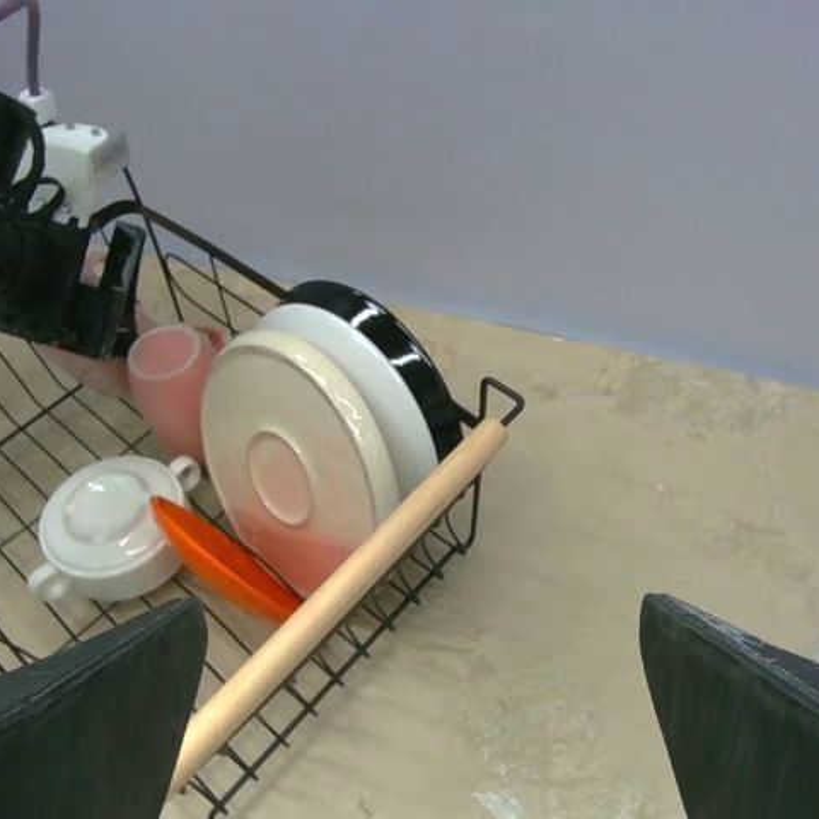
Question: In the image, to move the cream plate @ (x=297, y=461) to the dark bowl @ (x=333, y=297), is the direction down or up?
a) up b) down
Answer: a) up

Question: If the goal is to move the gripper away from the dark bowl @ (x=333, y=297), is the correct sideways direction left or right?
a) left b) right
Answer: b) right

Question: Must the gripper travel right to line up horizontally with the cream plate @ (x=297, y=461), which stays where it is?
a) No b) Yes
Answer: a) No

